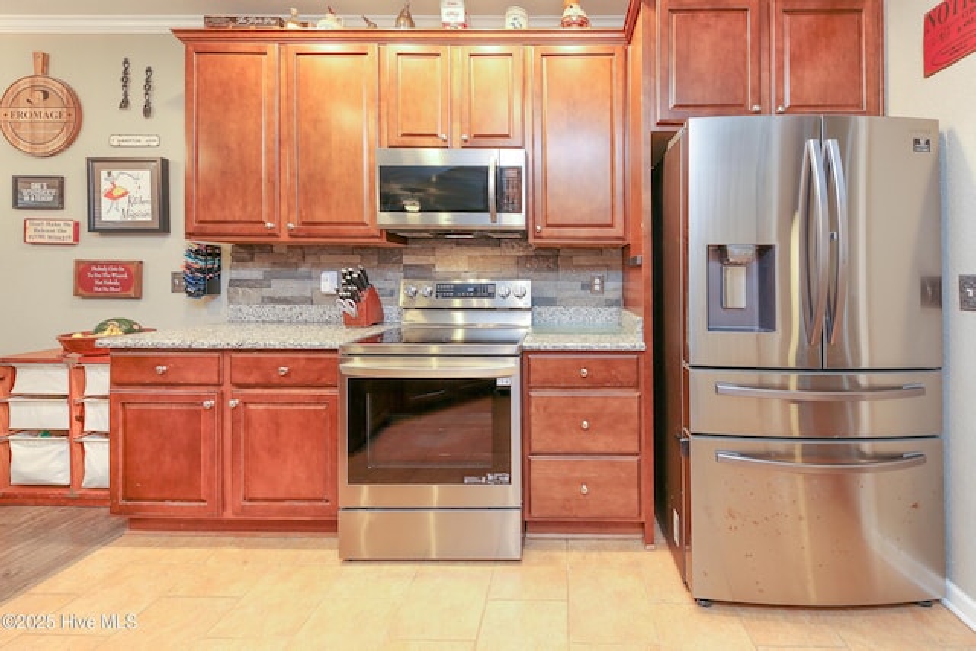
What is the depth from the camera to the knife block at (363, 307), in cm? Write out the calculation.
Edge pixels: (369, 285), (369, 326)
True size across the line of sight ≈ 20.5 cm
Size in pixels = 326 - 285 = 41 px
Focal length ≈ 570 px
Depth = focal length × true size / size in pixels = 570 × 20.5 / 41 = 285.0 cm
